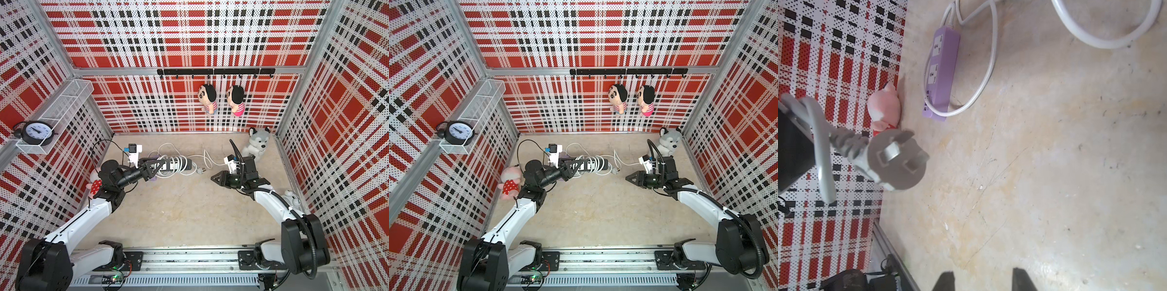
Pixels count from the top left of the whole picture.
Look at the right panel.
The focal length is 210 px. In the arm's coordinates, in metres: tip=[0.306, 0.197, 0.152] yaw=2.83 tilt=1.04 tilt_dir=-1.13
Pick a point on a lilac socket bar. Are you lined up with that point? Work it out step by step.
Lilac socket bar: at (941, 73)
Going straight down, the gripper lands at: (1108, 255)
Offset right in the picture ≈ -0.243 m
Offset up in the picture ≈ 0.277 m
Picture right, in the arm's axes = (cos(yaw), sin(yaw)) = (cos(2.83), sin(2.83)) = (-0.952, 0.307)
Picture up, in the arm's axes = (-sin(yaw), cos(yaw)) = (-0.307, -0.952)
Move = offset right · picture right + offset up · picture up = -0.243 · (-0.952, 0.307) + 0.277 · (-0.307, -0.952) = (0.146, -0.338) m
Target = tip + move = (0.306, 0.197) + (0.146, -0.338) = (0.452, -0.141) m
Distance to move = √(0.146² + (-0.338)²) = 0.368 m
Lined up (within 0.02 m)? 0.368 ≥ 0.02, so no
